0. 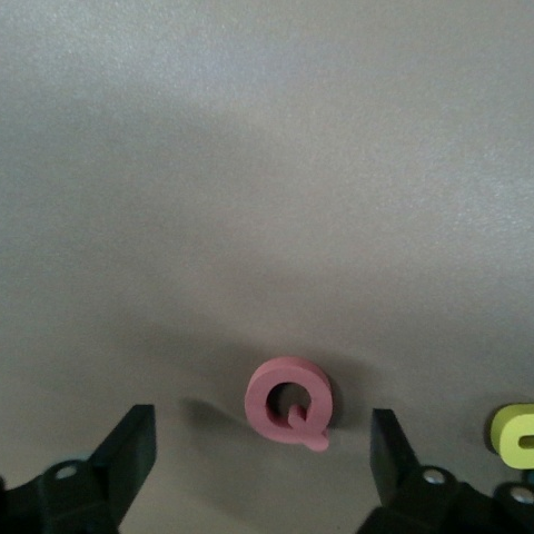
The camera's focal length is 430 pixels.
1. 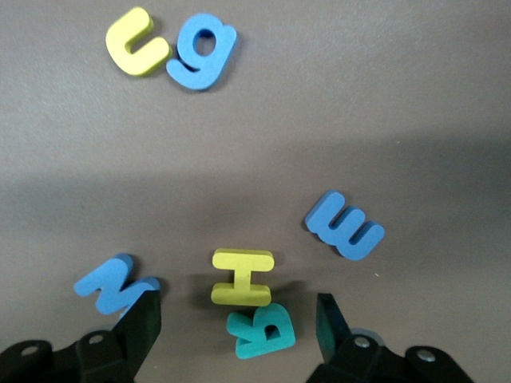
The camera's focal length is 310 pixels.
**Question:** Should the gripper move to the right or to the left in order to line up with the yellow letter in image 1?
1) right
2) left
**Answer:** 2) left

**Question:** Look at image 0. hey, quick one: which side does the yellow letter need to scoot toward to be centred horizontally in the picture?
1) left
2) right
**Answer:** 1) left

